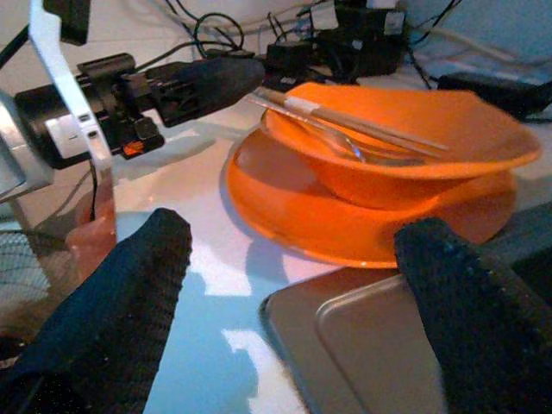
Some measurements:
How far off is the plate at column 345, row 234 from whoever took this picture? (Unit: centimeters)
23 cm.

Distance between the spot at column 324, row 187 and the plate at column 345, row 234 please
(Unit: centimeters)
6 cm.

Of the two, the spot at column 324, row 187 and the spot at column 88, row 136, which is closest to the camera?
The spot at column 88, row 136.

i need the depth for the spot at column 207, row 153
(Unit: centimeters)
35 cm.

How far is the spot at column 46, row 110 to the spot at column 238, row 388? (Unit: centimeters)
17 cm.

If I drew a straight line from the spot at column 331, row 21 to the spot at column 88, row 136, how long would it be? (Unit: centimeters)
56 cm.

